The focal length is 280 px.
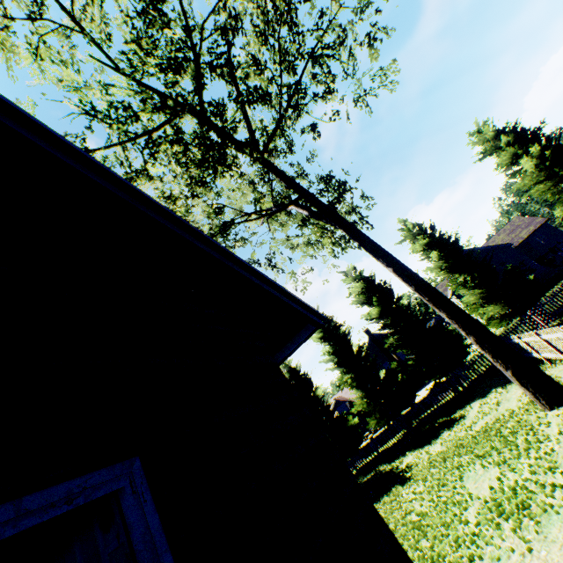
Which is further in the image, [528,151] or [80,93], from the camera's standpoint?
[528,151]

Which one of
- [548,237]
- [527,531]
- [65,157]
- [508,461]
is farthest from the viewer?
[548,237]

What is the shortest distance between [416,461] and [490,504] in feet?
25.5

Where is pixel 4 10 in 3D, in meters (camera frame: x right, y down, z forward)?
(-8.52, -8.35, 8.66)

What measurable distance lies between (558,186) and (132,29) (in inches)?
1113

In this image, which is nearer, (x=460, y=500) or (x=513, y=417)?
(x=460, y=500)

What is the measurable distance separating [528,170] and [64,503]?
95.9 feet

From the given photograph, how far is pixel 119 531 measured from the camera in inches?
146

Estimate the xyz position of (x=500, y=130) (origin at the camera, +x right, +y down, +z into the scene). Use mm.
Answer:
(17266, -11916, 22234)

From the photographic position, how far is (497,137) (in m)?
23.6

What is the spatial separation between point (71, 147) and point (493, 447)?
1160cm

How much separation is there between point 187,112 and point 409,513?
1590 cm

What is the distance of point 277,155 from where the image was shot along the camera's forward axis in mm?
15250

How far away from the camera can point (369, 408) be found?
68.9 ft

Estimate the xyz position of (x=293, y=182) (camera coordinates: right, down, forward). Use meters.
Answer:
(0.51, -4.23, 12.02)

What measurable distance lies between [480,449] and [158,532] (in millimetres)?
10906

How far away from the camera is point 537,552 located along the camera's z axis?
171 inches

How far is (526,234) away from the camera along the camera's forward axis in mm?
47969

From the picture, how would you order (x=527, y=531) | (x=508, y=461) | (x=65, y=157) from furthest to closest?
(x=508, y=461), (x=527, y=531), (x=65, y=157)

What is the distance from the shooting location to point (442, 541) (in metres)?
6.07

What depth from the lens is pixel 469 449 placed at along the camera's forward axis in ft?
30.6

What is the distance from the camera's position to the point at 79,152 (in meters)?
2.15

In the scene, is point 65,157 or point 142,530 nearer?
point 142,530
